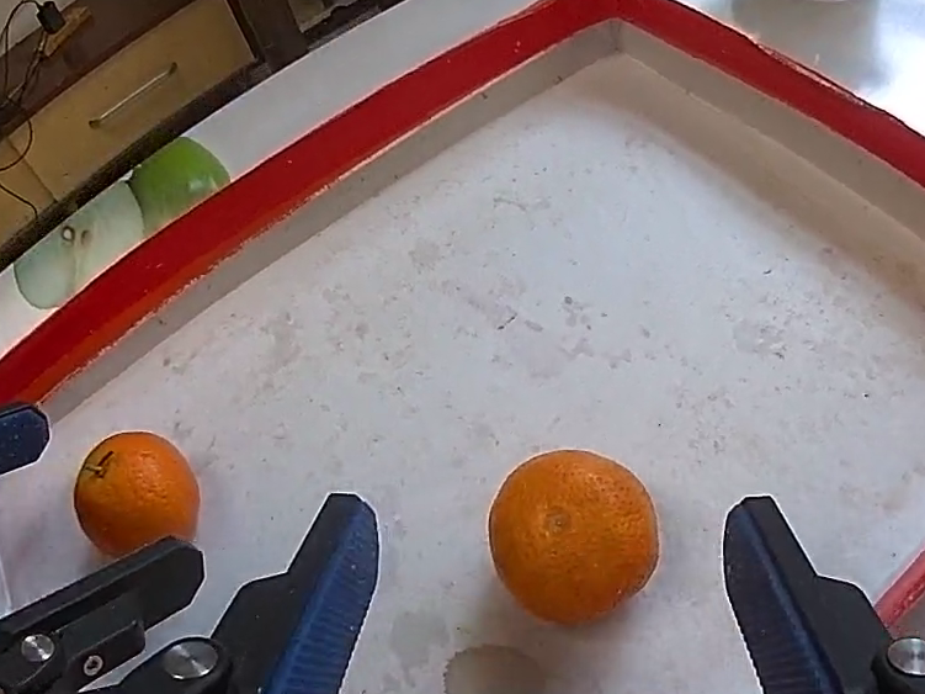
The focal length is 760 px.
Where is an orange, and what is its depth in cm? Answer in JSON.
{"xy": [570, 525], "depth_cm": 14.1}
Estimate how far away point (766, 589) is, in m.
0.10
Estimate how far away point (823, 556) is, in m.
0.15
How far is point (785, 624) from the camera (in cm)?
8.7
